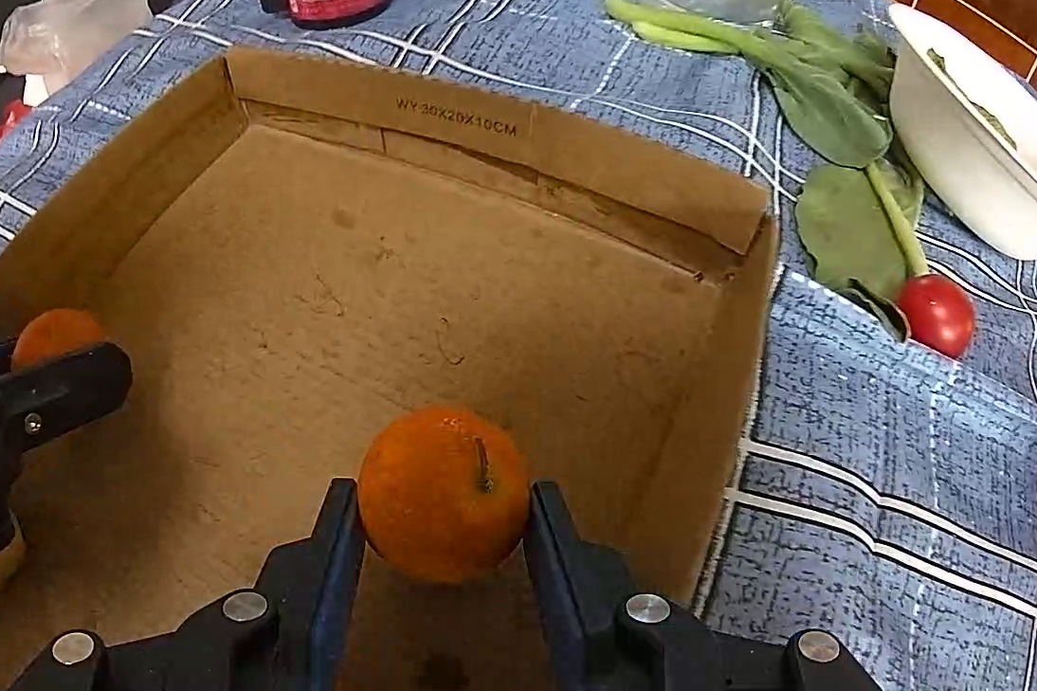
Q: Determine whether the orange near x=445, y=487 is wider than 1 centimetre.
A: Yes
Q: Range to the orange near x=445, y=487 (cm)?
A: 10.3 centimetres
